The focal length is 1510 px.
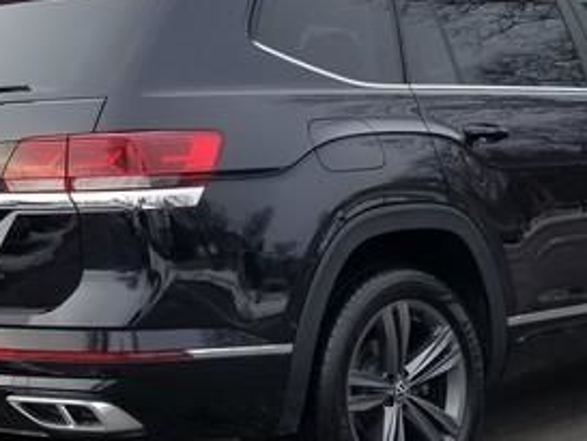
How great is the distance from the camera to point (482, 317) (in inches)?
200

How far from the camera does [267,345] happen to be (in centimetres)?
434

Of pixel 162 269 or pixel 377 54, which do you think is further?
pixel 377 54

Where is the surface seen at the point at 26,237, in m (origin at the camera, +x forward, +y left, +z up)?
(4.27, 0.75, -0.05)

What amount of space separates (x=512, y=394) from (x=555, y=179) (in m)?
1.66

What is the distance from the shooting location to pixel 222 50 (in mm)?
4486

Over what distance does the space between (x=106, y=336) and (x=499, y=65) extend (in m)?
1.88

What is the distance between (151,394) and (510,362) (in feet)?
4.95

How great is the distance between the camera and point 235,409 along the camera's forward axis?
4.30 m

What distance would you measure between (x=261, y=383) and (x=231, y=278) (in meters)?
0.32

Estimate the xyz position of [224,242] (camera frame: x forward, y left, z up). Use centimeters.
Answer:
(424, 19, -6)

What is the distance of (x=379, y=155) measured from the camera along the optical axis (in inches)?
183

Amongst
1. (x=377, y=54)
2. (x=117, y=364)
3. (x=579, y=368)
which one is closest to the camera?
(x=117, y=364)

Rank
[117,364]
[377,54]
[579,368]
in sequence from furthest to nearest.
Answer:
[579,368] → [377,54] → [117,364]

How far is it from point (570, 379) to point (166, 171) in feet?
10.7

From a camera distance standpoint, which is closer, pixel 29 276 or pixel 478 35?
pixel 29 276

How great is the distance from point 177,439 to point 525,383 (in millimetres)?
2897

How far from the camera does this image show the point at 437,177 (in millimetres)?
4821

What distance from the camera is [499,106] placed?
5.14 metres

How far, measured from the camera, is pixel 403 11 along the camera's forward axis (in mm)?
5113

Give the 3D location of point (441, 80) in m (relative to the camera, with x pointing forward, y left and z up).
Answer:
(5.04, -0.49, 0.46)

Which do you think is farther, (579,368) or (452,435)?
(579,368)

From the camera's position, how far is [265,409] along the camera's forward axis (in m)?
4.35
